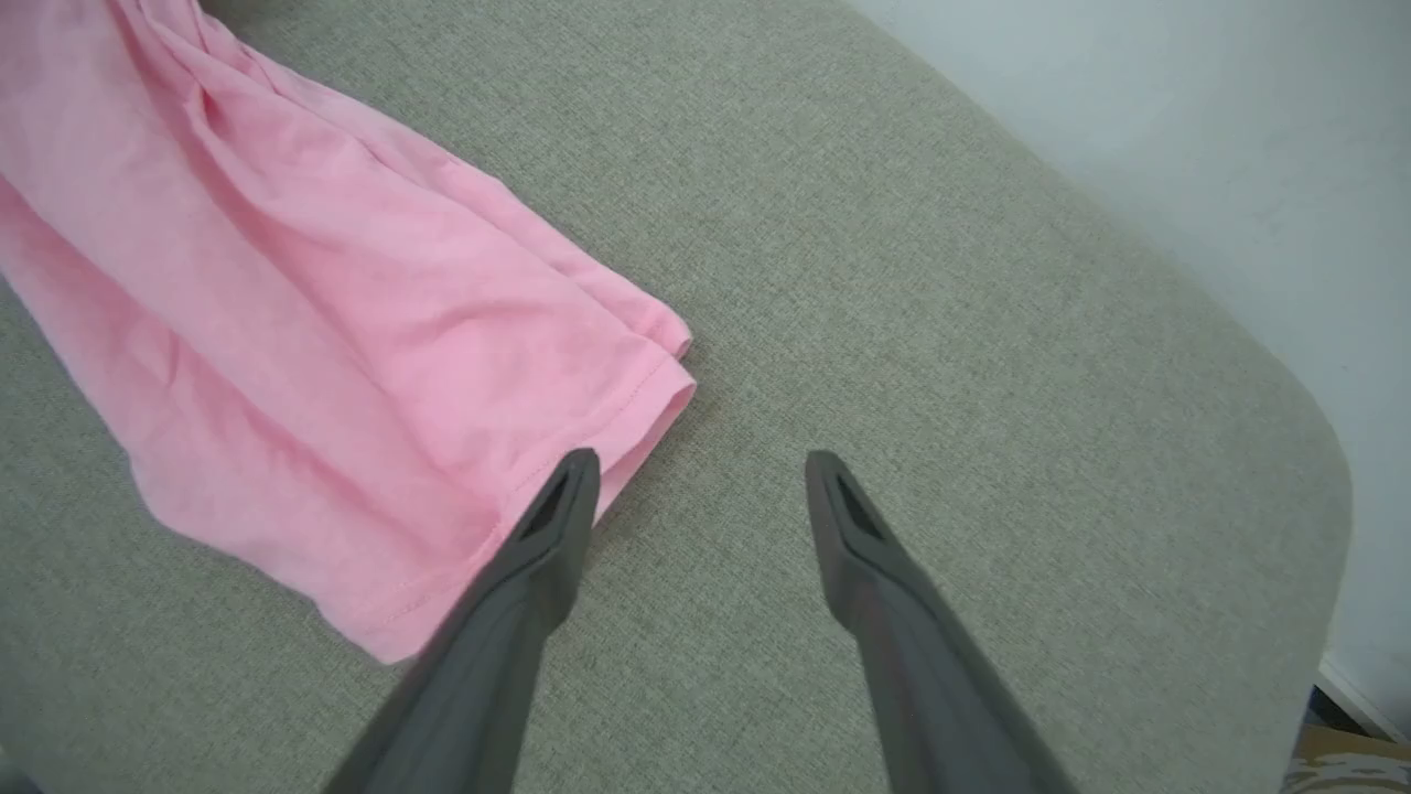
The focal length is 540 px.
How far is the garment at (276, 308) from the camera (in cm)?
18.1
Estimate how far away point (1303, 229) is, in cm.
31.5
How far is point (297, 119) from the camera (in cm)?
18.8
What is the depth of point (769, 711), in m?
0.186
